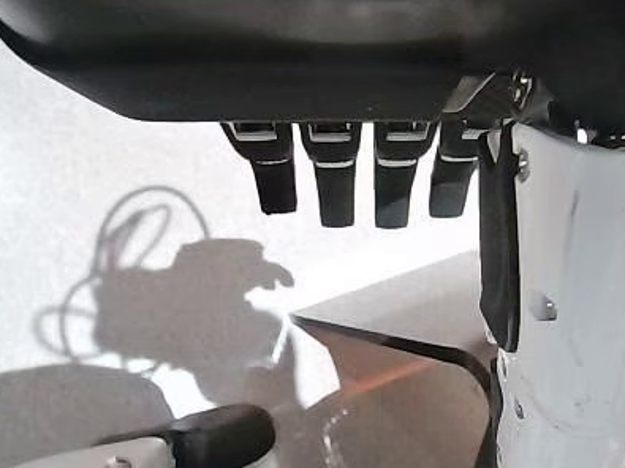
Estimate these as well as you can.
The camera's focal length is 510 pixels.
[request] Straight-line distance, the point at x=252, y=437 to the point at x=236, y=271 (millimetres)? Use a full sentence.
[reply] A string stretched from the point at x=252, y=437 to the point at x=236, y=271 would measure 180 mm.
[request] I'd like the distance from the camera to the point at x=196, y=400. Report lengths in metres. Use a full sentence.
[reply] Measured from the camera, the point at x=196, y=400 is 0.547 m away.
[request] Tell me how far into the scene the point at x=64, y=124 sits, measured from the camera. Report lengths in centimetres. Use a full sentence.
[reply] The camera is separated from the point at x=64, y=124 by 58.1 cm.
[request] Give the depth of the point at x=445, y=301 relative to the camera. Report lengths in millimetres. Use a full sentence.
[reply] The point at x=445, y=301 has a depth from the camera of 625 mm.
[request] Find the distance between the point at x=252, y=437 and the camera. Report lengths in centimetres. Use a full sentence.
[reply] Seen from the camera, the point at x=252, y=437 lies at a depth of 54.7 cm.
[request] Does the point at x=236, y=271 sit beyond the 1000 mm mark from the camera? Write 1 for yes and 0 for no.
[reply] 0
